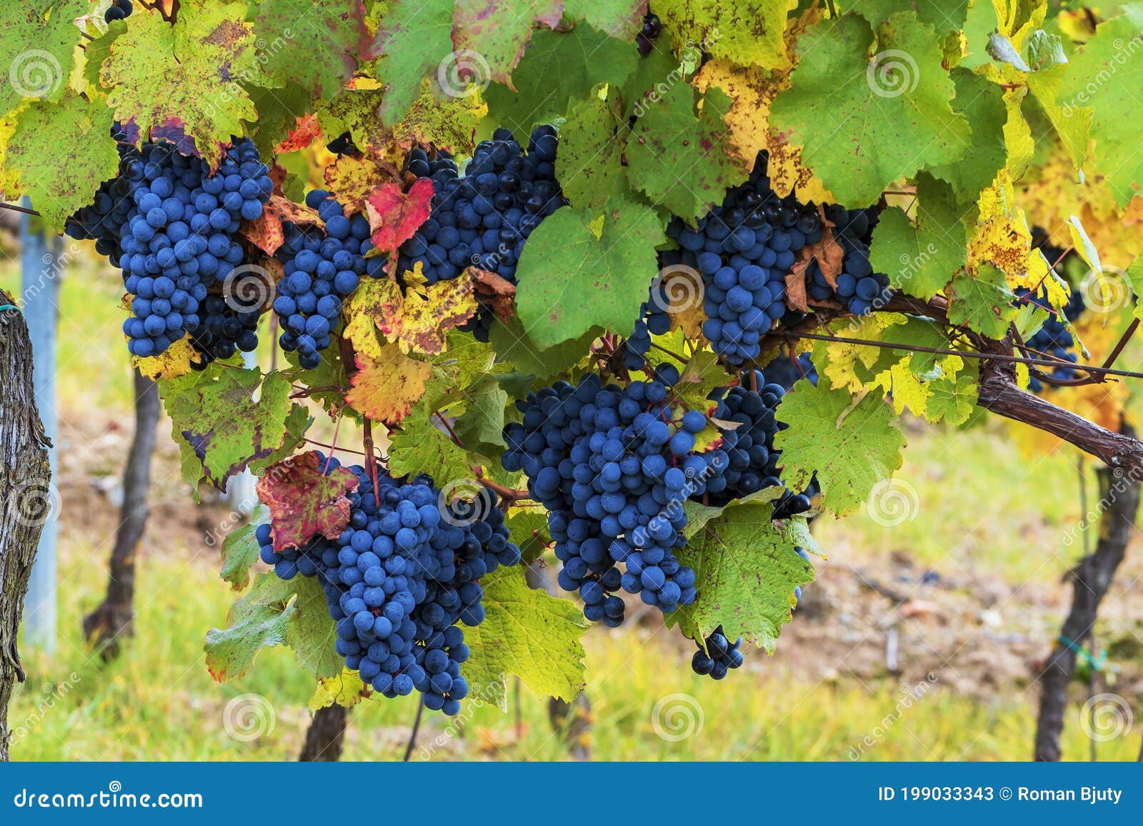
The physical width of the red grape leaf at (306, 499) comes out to 6.5 cm.
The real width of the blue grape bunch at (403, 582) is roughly 13.8 cm.
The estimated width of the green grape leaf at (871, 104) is 12.3 cm.
